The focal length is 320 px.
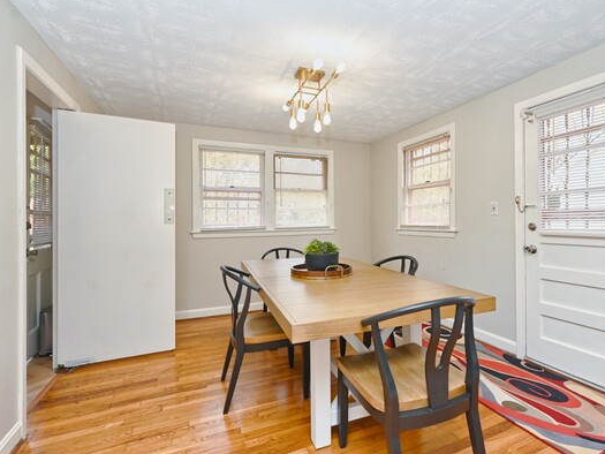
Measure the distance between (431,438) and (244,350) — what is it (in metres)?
1.16

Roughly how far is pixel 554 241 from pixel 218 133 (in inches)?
147

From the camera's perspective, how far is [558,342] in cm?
230

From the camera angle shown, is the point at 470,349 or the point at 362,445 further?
the point at 362,445

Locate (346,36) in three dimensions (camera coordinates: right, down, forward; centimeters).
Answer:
(29, -123, 204)

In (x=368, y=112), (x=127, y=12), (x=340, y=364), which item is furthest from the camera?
(x=368, y=112)

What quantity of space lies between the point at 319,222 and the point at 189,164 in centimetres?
187

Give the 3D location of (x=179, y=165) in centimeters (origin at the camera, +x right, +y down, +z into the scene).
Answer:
(-146, -74, 401)

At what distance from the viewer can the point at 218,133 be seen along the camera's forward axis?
4130mm

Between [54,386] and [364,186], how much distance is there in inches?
158

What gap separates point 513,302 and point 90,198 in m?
3.66

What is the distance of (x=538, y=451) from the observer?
154 centimetres

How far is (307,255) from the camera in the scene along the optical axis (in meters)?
2.25

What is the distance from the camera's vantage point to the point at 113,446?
1804mm

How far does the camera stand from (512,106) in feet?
8.64

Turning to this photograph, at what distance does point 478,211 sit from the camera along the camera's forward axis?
299 centimetres

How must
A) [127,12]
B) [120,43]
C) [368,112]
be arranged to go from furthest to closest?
1. [368,112]
2. [120,43]
3. [127,12]

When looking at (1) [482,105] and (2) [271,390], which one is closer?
(2) [271,390]

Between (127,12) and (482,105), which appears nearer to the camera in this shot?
(127,12)

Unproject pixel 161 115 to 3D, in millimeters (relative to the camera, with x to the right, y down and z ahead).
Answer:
(-1551, -1246, 3742)

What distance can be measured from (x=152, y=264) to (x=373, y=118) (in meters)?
2.76

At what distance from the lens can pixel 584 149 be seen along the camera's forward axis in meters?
2.12

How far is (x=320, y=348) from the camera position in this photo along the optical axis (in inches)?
65.4
